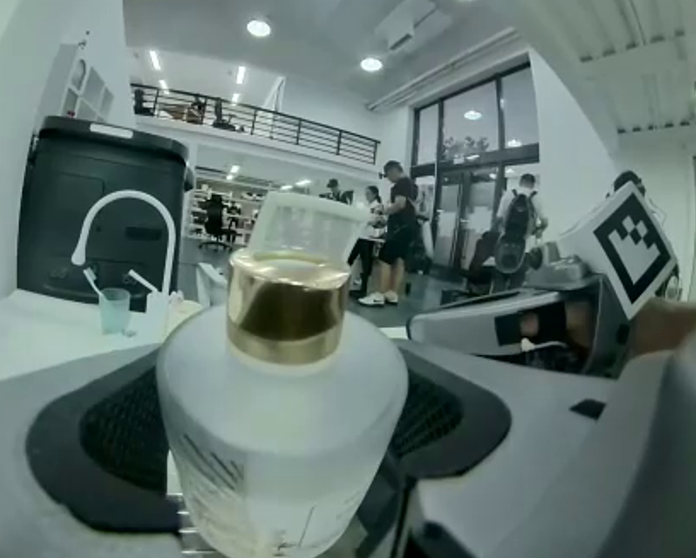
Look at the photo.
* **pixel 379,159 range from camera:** 634.4cm
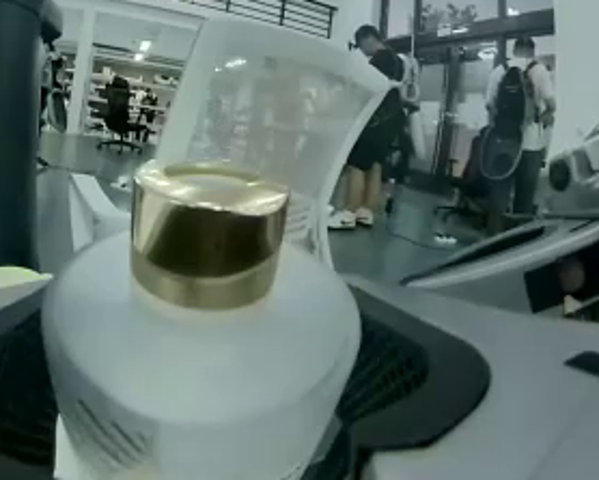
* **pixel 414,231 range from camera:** 313.4cm
